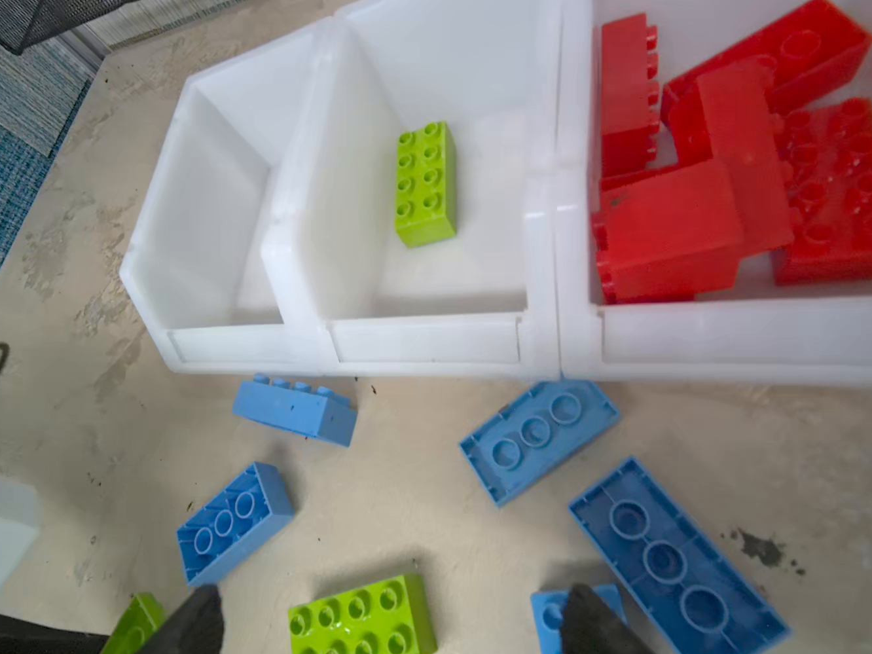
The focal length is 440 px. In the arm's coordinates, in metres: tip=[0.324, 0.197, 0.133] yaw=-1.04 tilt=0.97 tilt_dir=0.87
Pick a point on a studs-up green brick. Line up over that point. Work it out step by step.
Studs-up green brick: pixel (359, 629)
Where the gripper would land: (507, 599)
Gap right in the image ≈ -0.062 m
Gap up in the image ≈ -0.010 m
Image right, in the arm's axes = (cos(yaw), sin(yaw)) = (cos(-1.04), sin(-1.04)) = (0.506, -0.862)
Image up, in the arm's axes = (-sin(yaw), cos(yaw)) = (0.862, 0.506)
Move = gap right × image right + gap up × image up = -0.062 × (0.506, -0.862) + (-0.010) × (0.862, 0.506) = (-0.040, 0.048) m
Goal = tip + move = (0.324, 0.197) + (-0.040, 0.048) = (0.284, 0.245) m
Length of the move = √((-0.040)² + 0.048²) = 0.062 m
Lined up before moving (within 0.02 m)? 0.062 ≥ 0.02, so no
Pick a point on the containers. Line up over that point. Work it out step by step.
Containers: pixel (425, 349)
Where the gripper would land: (507, 599)
Gap right in the image ≈ -0.016 m
Gap up in the image ≈ 0.097 m
Image right, in the arm's axes = (cos(yaw), sin(yaw)) = (cos(-1.04), sin(-1.04)) = (0.506, -0.862)
Image up, in the arm's axes = (-sin(yaw), cos(yaw)) = (0.862, 0.506)
Move = gap right × image right + gap up × image up = -0.016 × (0.506, -0.862) + 0.097 × (0.862, 0.506) = (0.076, 0.063) m
Goal = tip + move = (0.324, 0.197) + (0.076, 0.063) = (0.400, 0.260) m
Length of the move = √(0.076² + 0.063²) = 0.099 m
Lined up before moving (within 0.02 m)? 0.099 ≥ 0.02, so no
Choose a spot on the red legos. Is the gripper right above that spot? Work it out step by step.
Red legos: pixel (725, 182)
Where the gripper would land: (507, 599)
Gap right in the image ≈ 0.100 m
Gap up in the image ≈ 0.117 m
Image right, in the arm's axes = (cos(yaw), sin(yaw)) = (cos(-1.04), sin(-1.04)) = (0.506, -0.862)
Image up, in the arm's axes = (-sin(yaw), cos(yaw)) = (0.862, 0.506)
Move = gap right × image right + gap up × image up = 0.100 × (0.506, -0.862) + 0.117 × (0.862, 0.506) = (0.151, -0.027) m
Goal = tip + move = (0.324, 0.197) + (0.151, -0.027) = (0.475, 0.170) m
Length of the move = √(0.151² + (-0.027)²) = 0.153 m
Lined up (within 0.02 m)? 0.153 ≥ 0.02, so no
